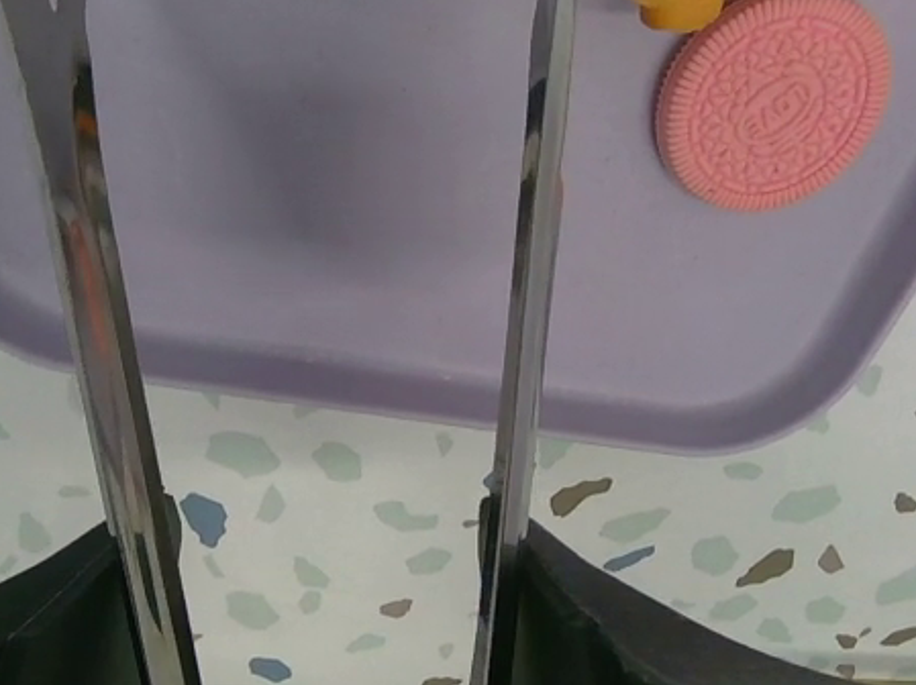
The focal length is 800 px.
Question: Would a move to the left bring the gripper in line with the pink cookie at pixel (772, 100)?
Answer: nope

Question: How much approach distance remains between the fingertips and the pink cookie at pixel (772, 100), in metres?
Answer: 0.066 m

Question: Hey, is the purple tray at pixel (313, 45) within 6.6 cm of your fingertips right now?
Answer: nope

